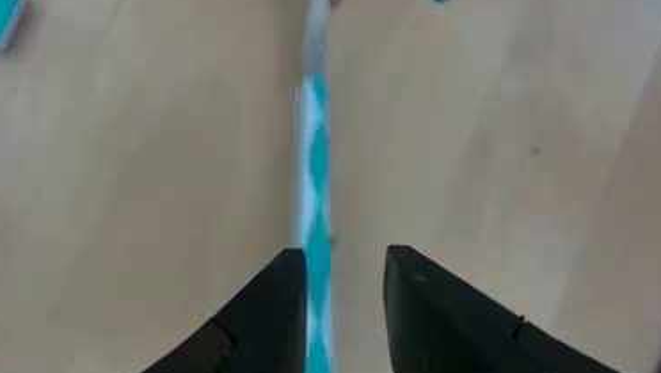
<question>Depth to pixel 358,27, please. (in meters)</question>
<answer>Roughly 0.149 m</answer>
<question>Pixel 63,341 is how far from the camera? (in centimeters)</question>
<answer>Roughly 13.0 cm</answer>
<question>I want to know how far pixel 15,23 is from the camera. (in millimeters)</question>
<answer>Roughly 117 mm</answer>
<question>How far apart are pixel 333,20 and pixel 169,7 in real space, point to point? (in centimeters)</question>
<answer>Roughly 4.1 cm</answer>
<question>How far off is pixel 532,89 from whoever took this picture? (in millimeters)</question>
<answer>Roughly 169 mm</answer>
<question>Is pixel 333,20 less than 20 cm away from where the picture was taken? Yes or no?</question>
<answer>Yes</answer>
